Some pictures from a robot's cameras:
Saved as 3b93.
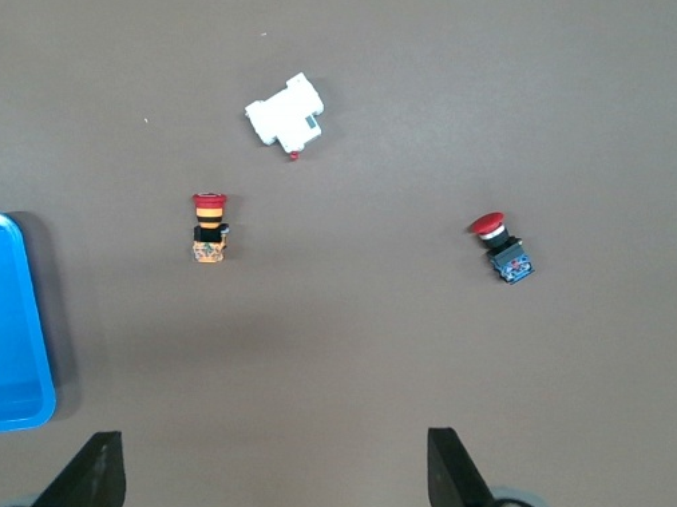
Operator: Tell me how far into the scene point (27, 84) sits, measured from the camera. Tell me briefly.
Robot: Looks like 57.5 cm.
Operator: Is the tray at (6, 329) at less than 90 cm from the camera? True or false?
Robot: True.
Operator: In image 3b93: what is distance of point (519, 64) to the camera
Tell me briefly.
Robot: Looks like 58.8 cm.
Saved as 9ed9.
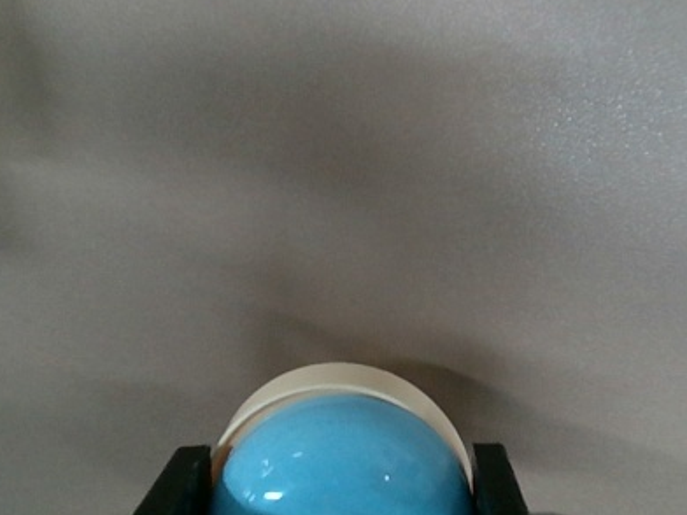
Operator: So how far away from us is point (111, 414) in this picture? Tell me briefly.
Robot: Somewhere near 19.1 cm.
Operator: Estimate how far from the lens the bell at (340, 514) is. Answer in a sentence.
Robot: It's 13.3 cm away.
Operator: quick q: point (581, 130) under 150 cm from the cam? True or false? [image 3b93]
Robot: True.
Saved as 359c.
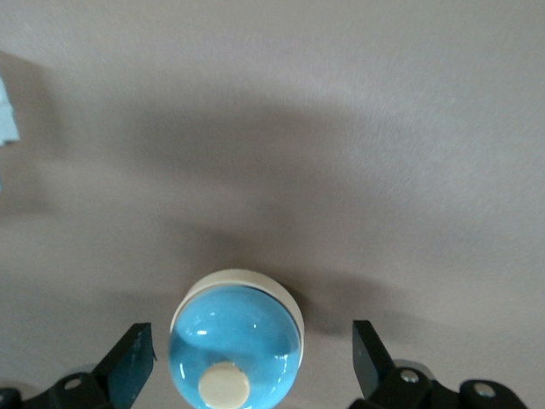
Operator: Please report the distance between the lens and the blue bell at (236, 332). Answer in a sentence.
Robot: The depth is 13.2 cm.
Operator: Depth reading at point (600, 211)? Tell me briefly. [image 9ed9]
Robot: Somewhere near 16.2 cm.
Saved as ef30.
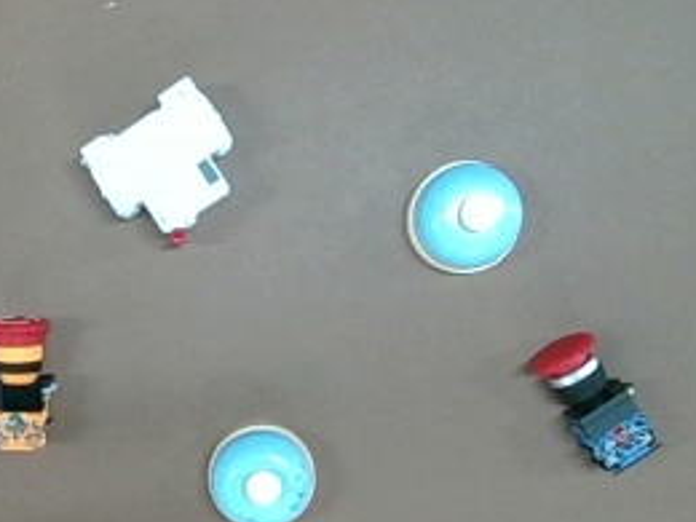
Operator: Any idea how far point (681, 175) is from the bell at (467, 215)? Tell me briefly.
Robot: Looks like 13.6 cm.
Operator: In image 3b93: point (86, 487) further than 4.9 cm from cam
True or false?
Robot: True.
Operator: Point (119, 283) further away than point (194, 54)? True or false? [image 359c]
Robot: True.
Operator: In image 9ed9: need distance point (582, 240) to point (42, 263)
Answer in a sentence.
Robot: The distance is about 13.9 cm.
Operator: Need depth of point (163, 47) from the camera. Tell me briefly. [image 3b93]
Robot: Roughly 57.4 cm.
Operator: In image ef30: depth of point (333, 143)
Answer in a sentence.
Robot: Point (333, 143) sits about 62.7 cm away.
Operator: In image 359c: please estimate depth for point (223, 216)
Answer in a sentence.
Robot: I'd estimate 15.7 cm.
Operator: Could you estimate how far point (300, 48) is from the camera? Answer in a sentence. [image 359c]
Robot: It's about 14.1 cm away.
